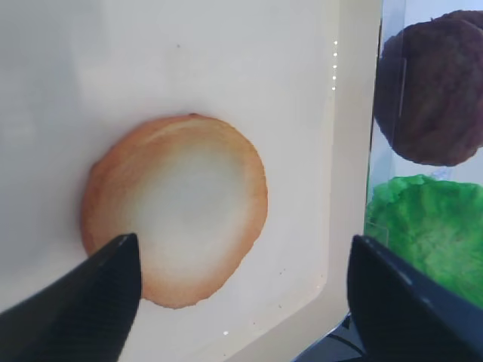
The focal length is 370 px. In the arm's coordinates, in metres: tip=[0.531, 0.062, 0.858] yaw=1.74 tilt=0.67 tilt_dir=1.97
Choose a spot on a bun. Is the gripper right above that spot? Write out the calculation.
Bun: at (182, 184)
Where the gripper would land: (161, 202)
Offset right in the picture ≈ 0.010 m
Offset up in the picture ≈ 0.007 m
Picture right, in the arm's axes = (cos(yaw), sin(yaw)) = (cos(1.74), sin(1.74)) = (-0.168, 0.986)
Picture up, in the arm's axes = (-sin(yaw), cos(yaw)) = (-0.986, -0.168)
Move = offset right × picture right + offset up × picture up = 0.010 × (-0.168, 0.986) + 0.007 × (-0.986, -0.168) = (-0.009, 0.009) m
Goal = tip + move = (0.531, 0.062) + (-0.009, 0.009) = (0.522, 0.071) m
Length of the move = √((-0.009)² + 0.009²) = 0.013 m
Lined up (within 0.02 m)? 0.013 < 0.02, so yes
